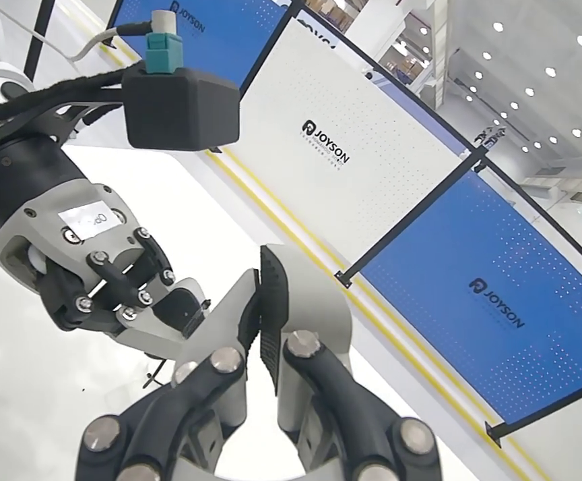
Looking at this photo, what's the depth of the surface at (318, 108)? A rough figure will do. 76in.
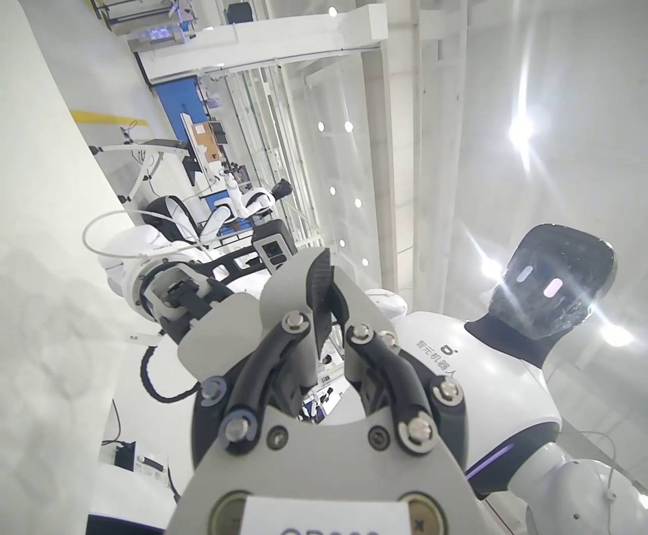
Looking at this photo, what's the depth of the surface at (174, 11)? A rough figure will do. 139in.
